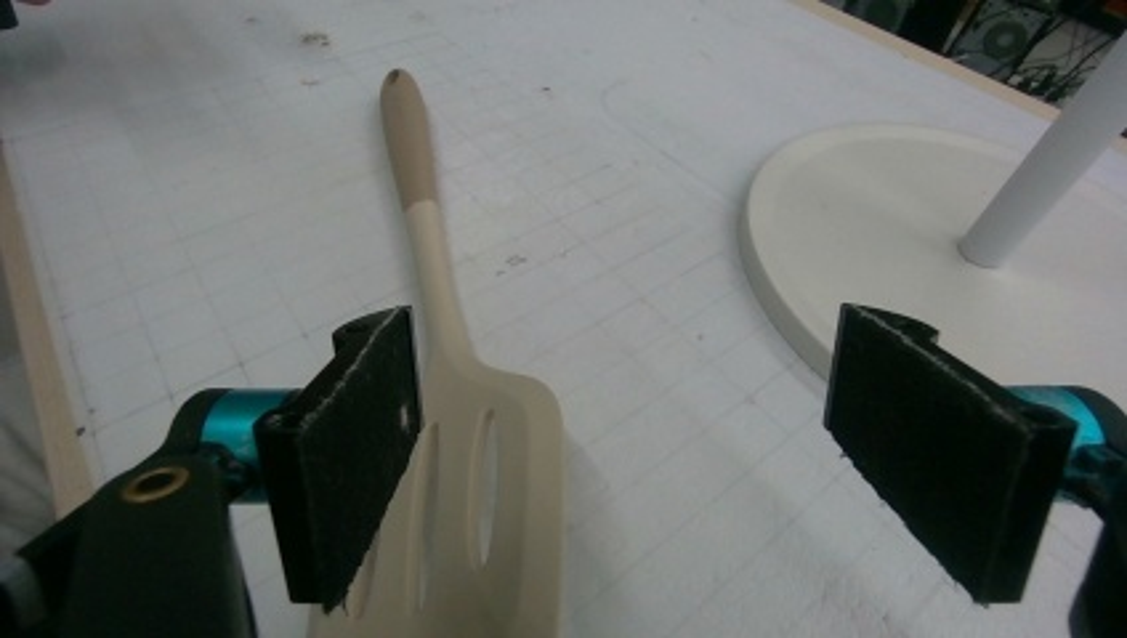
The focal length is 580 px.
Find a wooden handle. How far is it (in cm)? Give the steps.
Pixel: (400, 99)
Opposite edges: (385, 142), (430, 134)
Apparent size = sqrt((430 - 385)^2 + (142 - 134)^2) = 46 px
Actual size: about 2.2 cm
Distance = focal length * actual size / apparent size = 580 * 2.2 / 46 = 27.7 cm
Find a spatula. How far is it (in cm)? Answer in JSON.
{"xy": [458, 572], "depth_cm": 16.5}
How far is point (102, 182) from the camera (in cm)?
26.5
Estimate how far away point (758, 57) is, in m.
0.39
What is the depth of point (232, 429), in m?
0.07
